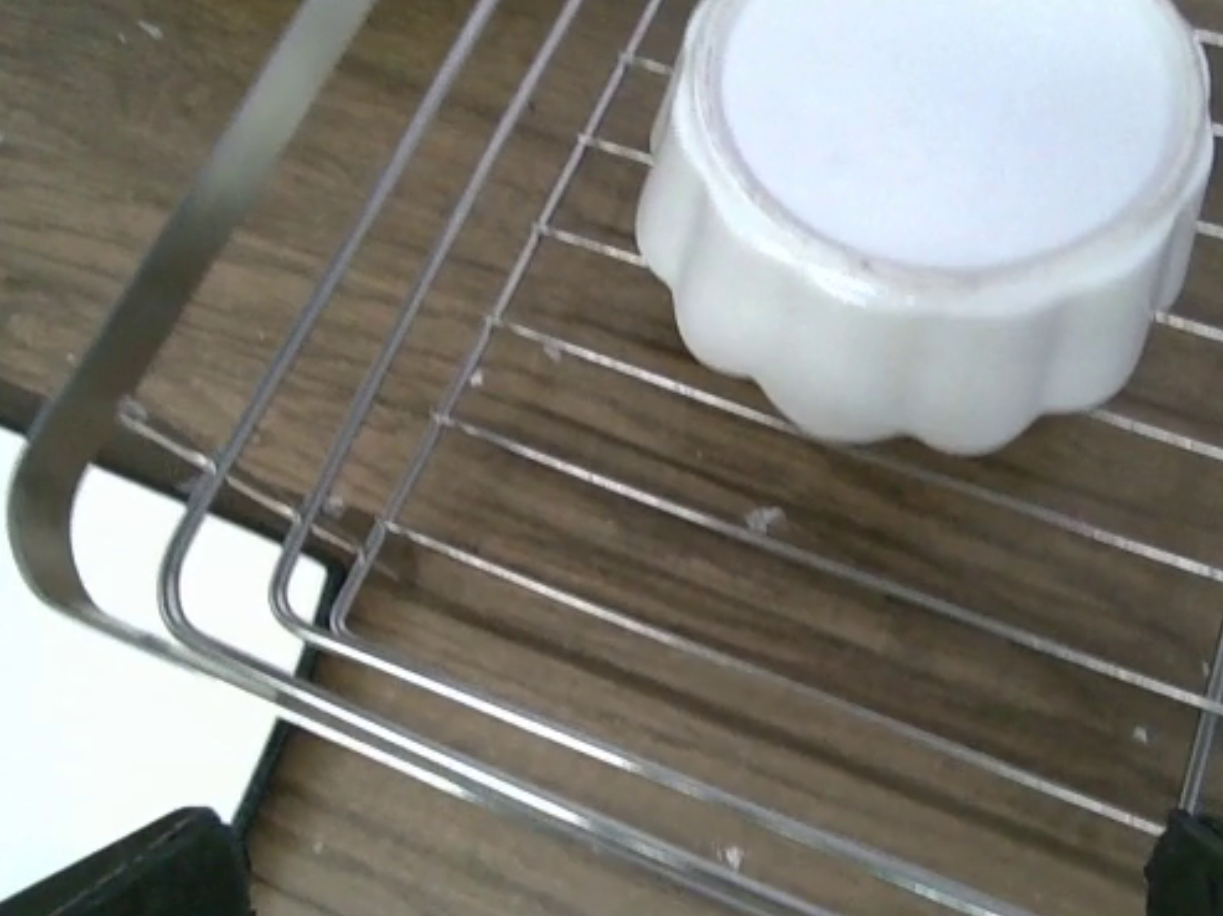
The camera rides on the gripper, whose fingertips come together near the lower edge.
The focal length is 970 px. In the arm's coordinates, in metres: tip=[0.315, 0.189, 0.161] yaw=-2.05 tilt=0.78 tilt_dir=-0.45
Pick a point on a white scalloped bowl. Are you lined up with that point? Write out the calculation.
White scalloped bowl: pixel (926, 187)
Spot straight below the gripper: (717, 867)
Offset right in the picture ~ 0.046 m
Offset up in the picture ~ 0.135 m
Picture right, in the arm's axes = (cos(yaw), sin(yaw)) = (cos(-2.05), sin(-2.05)) = (-0.461, -0.887)
Picture up, in the arm's axes = (-sin(yaw), cos(yaw)) = (0.887, -0.461)
Move = offset right * picture right + offset up * picture up = 0.046 * (-0.461, -0.887) + 0.135 * (0.887, -0.461) = (0.099, -0.103) m
Target = tip + move = (0.315, 0.189) + (0.099, -0.103) = (0.414, 0.086) m
Distance to move = sqrt(0.099**2 + (-0.103)**2) = 0.143 m
Lined up (within 0.02 m)? 0.143 >= 0.02, so no
